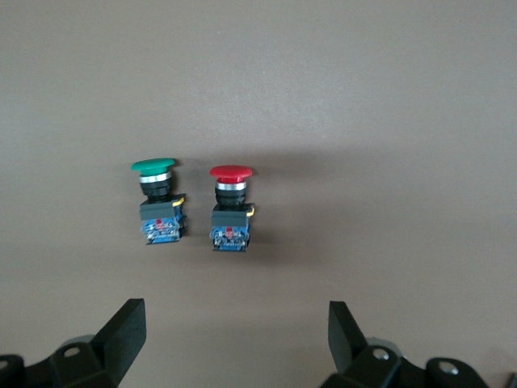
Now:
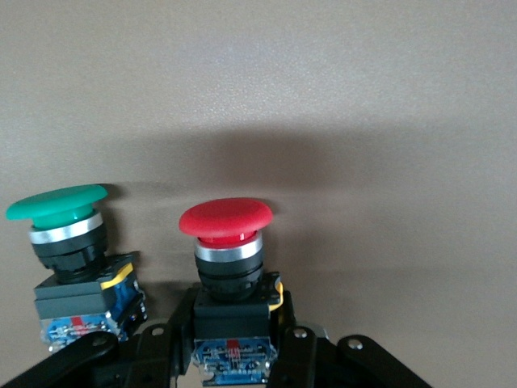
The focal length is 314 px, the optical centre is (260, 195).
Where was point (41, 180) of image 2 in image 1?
[137, 155]
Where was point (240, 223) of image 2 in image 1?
[238, 173]
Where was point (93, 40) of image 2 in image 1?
[170, 89]
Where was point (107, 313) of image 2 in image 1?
[174, 217]
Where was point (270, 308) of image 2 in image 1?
[247, 214]
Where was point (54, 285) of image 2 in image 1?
[149, 204]
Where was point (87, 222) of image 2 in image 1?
[165, 175]
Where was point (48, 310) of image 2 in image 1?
[146, 216]
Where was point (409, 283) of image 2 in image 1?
[319, 211]
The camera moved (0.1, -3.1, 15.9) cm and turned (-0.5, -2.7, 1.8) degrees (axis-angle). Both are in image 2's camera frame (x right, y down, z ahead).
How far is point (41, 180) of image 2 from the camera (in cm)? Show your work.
Same point in image 1: (137, 155)
Lens distortion: small
Corrected for the turn = (137, 155) rotated by (0.5, 2.7, -1.8) degrees = (152, 157)
Parallax in x = 152 - 41 = 111 px
Pixels from centre = 152 - 260 = -108 px
Depth = (focal length * move right - pixels from centre * move ahead) / parallax = (314 * 0.1 - (-108) * 15.9) / 111 = (31.4 - (-1717.2)) / 111 = 1748.6 / 111 = 15.8 cm
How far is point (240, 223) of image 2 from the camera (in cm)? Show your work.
Same point in image 1: (238, 173)
Lens distortion: small
Corrected for the turn = (238, 173) rotated by (0.5, 2.7, -1.8) degrees = (252, 171)
Parallax in y = 171 - 223 = -52 px
Pixels from centre = 171 - 195 = -24 px
Depth = (focal length * move down - pixels from centre * move ahead) / parallax = (314 * (-3.1) - (-24) * 15.9) / (-52) = (-973.4 - (-381.6)) / (-52) = -591.8 / (-52) = 11.4 cm
